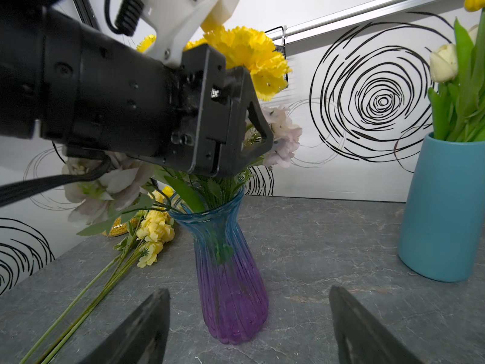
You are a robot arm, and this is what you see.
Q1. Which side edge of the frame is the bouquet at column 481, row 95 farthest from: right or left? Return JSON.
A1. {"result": "left"}

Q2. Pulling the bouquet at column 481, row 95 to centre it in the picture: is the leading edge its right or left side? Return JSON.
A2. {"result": "left"}

